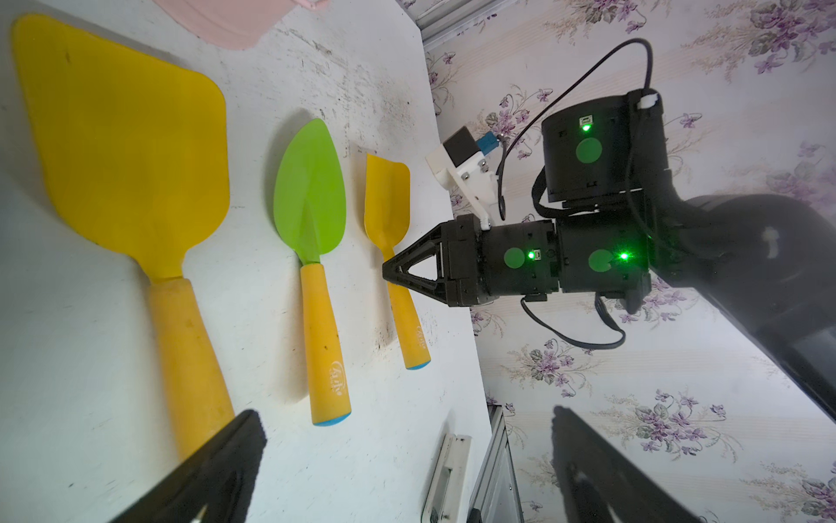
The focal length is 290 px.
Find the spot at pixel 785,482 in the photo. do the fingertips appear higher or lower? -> Higher.
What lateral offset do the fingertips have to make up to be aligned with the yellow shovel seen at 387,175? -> Left 28 mm.
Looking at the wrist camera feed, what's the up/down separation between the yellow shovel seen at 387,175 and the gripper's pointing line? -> Up 21 mm.
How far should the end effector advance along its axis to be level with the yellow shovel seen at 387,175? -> Roughly 251 mm.
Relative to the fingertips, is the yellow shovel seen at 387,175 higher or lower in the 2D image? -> Higher.
